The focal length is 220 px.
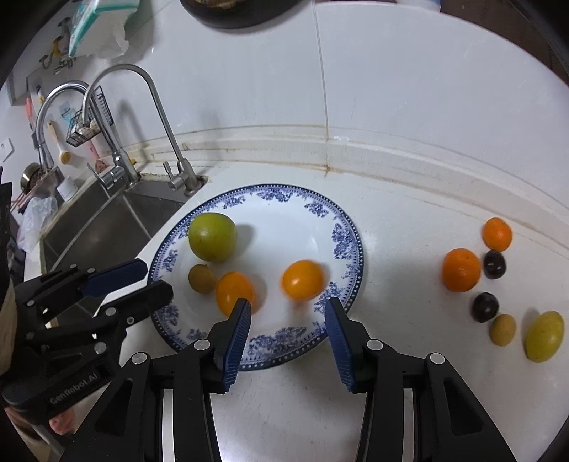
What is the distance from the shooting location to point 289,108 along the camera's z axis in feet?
0.895

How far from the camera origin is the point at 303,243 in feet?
0.701

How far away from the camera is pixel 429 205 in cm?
23.3

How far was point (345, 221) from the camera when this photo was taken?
0.703ft

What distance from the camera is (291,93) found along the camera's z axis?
0.253 metres

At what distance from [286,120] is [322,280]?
0.248 meters

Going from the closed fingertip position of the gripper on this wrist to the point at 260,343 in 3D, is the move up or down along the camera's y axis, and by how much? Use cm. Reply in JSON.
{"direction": "down", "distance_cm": 3.6}

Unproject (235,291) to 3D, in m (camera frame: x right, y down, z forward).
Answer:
(-0.039, 0.036, 0.160)

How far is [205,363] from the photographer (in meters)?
0.069

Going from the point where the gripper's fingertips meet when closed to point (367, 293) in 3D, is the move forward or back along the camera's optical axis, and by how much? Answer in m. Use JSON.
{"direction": "forward", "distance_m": 0.045}

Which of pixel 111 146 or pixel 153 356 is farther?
pixel 111 146

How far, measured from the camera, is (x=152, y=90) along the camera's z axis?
0.213 metres

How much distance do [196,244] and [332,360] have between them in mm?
153

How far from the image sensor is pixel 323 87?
0.748 feet

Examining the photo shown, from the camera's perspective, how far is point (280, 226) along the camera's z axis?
0.769 feet

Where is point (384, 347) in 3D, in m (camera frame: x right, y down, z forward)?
(0.038, 0.040, 0.073)

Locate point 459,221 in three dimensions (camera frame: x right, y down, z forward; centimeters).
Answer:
(21.2, -2.8, 20.9)

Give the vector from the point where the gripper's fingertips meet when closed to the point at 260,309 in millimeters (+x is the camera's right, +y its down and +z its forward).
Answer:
(-23, 17, 46)

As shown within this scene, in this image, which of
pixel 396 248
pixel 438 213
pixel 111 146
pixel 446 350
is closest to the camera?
pixel 446 350

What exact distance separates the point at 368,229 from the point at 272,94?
9.13 inches

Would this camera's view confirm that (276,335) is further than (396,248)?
No

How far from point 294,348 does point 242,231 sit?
141mm

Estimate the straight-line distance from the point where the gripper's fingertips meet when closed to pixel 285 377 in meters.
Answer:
0.061

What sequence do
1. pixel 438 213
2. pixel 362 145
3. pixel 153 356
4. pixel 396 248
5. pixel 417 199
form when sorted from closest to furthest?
pixel 153 356, pixel 396 248, pixel 438 213, pixel 417 199, pixel 362 145

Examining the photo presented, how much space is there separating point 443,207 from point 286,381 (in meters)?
0.265

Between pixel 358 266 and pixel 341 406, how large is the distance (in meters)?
0.113
